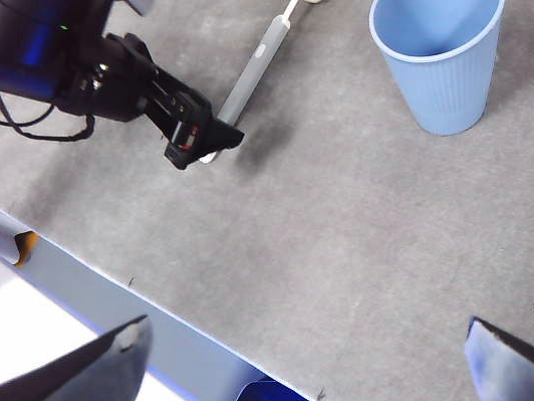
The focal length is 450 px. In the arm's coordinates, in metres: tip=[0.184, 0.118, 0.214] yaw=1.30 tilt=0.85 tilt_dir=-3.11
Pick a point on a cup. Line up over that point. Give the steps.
Cup: pixel (437, 44)
Where the gripper would land: (405, 396)
Error right in the picture ≈ 0.051 m
Error up in the picture ≈ 0.245 m
Picture right, in the arm's axes = (cos(yaw), sin(yaw)) = (cos(1.30), sin(1.30)) = (0.267, 0.964)
Picture up, in the arm's axes = (-sin(yaw), cos(yaw)) = (-0.964, 0.267)
Move = error right * picture right + error up * picture up = 0.051 * (0.267, 0.964) + 0.245 * (-0.964, 0.267) = (-0.223, 0.115) m
Goal = tip + move = (0.184, 0.118) + (-0.223, 0.115) = (-0.039, 0.233) m
Distance to move = sqrt((-0.223)^2 + 0.115^2) = 0.251 m
Already lined up (within 0.02 m)? 0.251 >= 0.02, so no
